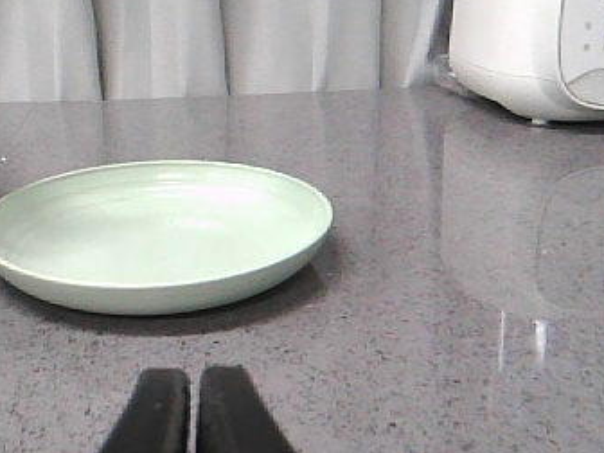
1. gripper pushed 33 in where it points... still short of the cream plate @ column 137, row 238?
nope
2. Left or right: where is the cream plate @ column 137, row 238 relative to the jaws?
left
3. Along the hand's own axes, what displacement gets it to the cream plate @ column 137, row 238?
left: 1.3 in, down: 5.1 in, forward: 14.8 in
